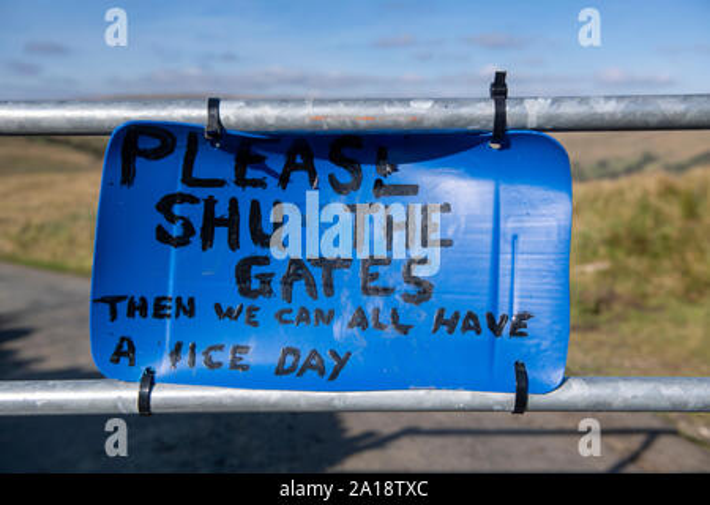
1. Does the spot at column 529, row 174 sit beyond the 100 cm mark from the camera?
No.
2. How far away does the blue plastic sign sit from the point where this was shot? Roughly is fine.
About 71 cm.
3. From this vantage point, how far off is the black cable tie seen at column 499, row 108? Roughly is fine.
About 65 cm.
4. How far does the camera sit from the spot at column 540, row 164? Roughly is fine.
About 68 cm.
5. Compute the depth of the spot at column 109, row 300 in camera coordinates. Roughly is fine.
About 71 cm.
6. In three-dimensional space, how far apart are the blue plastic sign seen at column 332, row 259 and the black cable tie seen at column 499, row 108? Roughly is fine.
About 20 cm.
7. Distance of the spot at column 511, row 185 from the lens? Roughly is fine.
About 69 cm.
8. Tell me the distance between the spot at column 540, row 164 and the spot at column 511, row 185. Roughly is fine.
About 3 cm.
